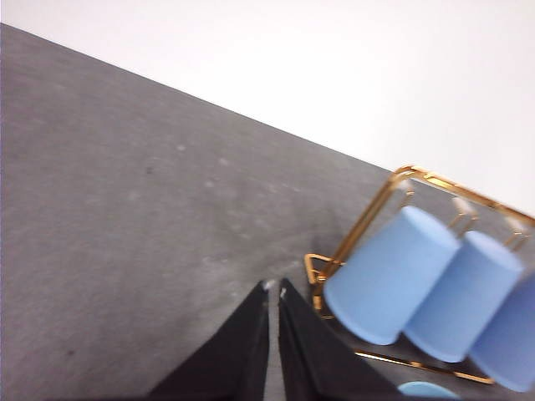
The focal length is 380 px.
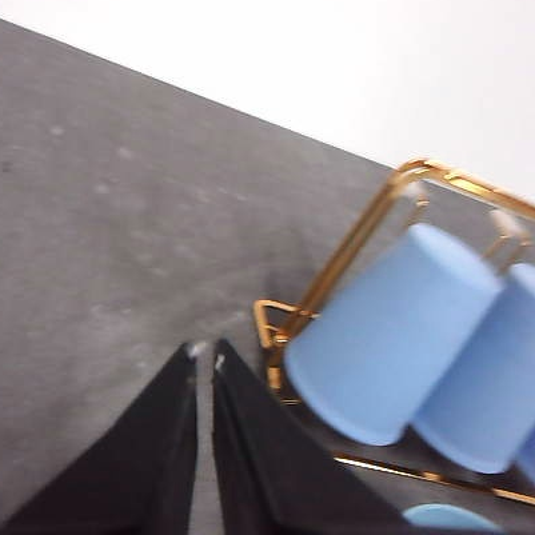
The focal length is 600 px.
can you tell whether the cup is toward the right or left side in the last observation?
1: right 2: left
1: right
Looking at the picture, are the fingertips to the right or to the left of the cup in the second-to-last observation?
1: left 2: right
1: left
